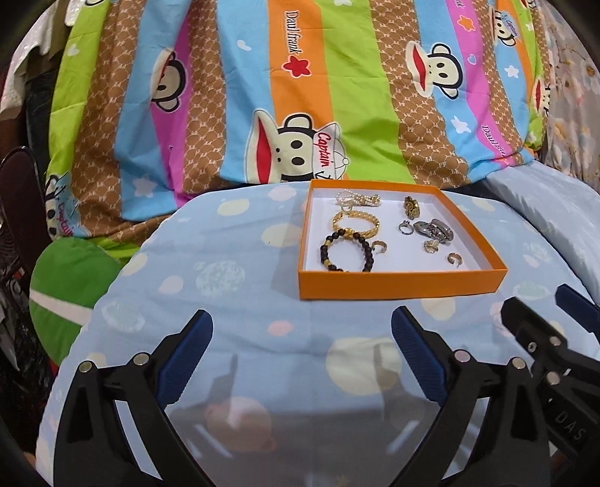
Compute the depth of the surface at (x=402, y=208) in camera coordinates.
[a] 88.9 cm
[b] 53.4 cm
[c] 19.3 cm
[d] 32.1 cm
[d]
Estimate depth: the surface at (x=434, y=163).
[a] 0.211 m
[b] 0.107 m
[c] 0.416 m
[c]
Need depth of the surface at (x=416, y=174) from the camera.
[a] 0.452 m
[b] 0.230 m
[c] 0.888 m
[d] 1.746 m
[a]
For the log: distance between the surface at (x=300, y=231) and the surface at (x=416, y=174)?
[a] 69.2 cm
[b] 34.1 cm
[b]
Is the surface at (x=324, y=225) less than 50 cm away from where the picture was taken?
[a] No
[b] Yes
[b]
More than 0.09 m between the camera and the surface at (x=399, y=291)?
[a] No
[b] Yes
[b]
